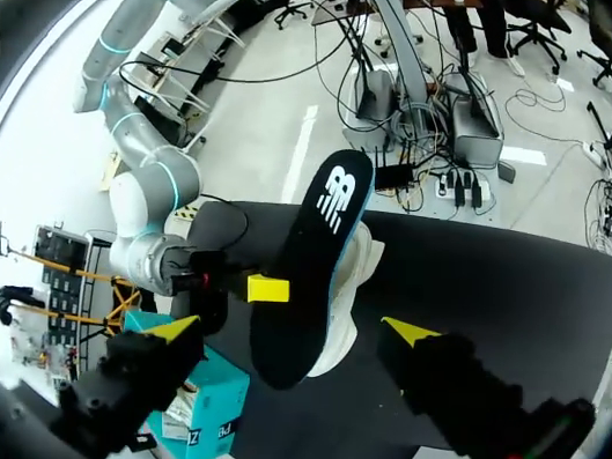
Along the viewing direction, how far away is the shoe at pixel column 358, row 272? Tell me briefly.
The range from the camera to the shoe at pixel column 358, row 272 is 0.37m.
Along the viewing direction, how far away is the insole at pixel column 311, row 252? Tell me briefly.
The range from the camera to the insole at pixel column 311, row 252 is 0.22m.
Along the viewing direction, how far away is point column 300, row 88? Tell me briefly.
The range from the camera to point column 300, row 88 is 1.96m.
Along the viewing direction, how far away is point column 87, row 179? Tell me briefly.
The range from the camera to point column 87, row 179 is 2.01m.
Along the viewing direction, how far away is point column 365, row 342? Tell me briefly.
The range from the camera to point column 365, row 342 is 0.39m.
